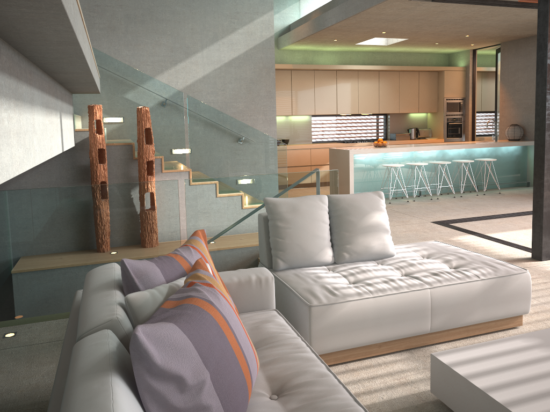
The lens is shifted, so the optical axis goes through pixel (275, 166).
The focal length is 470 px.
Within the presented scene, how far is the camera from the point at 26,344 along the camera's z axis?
10.2 ft

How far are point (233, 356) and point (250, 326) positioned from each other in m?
0.83

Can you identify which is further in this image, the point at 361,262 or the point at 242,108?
the point at 242,108

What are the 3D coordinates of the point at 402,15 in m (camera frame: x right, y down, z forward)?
(1.91, -2.27, 7.15)

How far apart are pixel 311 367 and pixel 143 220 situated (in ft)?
6.87

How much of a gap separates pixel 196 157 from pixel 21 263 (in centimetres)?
273

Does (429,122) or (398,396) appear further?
(429,122)

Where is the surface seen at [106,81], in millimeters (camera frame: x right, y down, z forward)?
(-1937, -969, 5444)

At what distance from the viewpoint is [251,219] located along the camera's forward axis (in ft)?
12.8

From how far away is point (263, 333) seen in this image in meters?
2.25

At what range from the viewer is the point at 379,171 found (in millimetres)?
8407

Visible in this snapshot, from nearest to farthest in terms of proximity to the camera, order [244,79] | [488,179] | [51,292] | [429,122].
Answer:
[51,292] < [244,79] < [488,179] < [429,122]

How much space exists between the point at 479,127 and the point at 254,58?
750 centimetres

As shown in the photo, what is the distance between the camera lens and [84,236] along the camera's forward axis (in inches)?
138

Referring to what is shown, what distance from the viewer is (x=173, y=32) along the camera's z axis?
22.7 ft

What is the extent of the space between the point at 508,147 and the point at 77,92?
7911mm

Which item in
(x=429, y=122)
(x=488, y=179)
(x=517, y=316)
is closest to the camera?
(x=517, y=316)

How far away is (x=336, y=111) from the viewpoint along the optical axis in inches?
408

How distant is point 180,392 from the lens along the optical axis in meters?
1.34

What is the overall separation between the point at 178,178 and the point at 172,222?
2.06m

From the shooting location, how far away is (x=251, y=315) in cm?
248

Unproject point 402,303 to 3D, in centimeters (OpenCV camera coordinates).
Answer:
(75, 81, 278)
